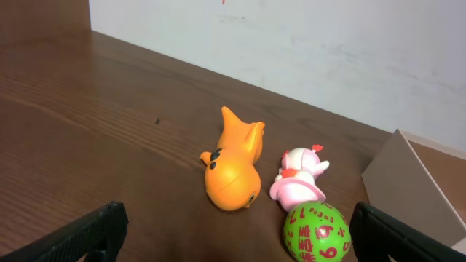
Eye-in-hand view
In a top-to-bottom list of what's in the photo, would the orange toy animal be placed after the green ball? no
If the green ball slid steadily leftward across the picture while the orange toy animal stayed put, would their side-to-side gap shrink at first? yes
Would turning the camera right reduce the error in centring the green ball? yes
